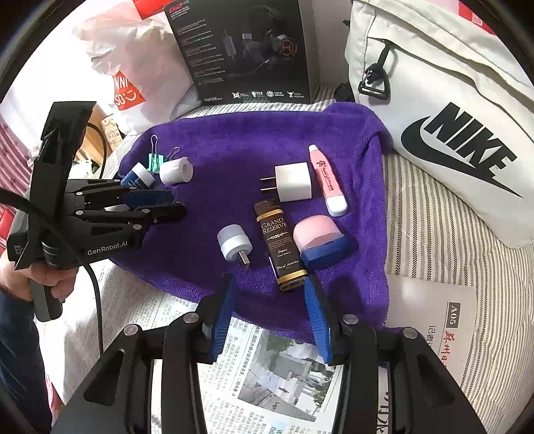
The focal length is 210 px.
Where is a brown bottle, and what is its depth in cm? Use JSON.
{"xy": [280, 244], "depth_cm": 15.4}
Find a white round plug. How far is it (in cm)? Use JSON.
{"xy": [234, 244], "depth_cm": 14.8}
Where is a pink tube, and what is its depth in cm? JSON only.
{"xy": [325, 180], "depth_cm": 17.4}
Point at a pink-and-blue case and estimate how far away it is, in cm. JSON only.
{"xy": [319, 242], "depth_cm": 14.0}
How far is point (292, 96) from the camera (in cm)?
27.5
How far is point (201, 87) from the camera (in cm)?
29.7
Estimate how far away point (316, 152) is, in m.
0.196
